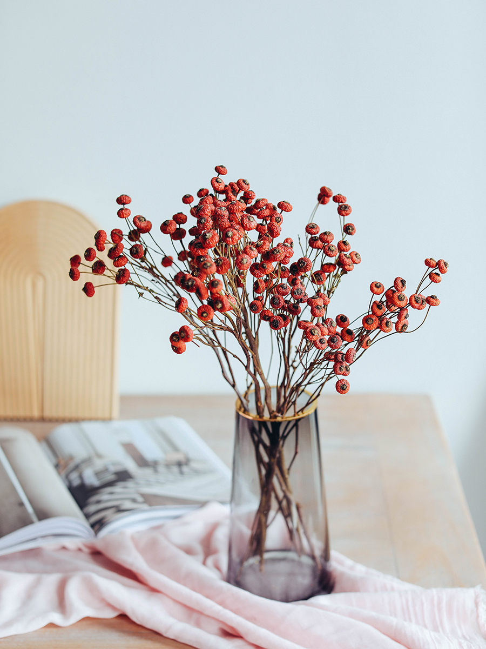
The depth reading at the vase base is 1074 mm.
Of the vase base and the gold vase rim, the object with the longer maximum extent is the vase base.
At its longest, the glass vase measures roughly 197 mm.
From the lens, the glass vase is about 1064 mm away.
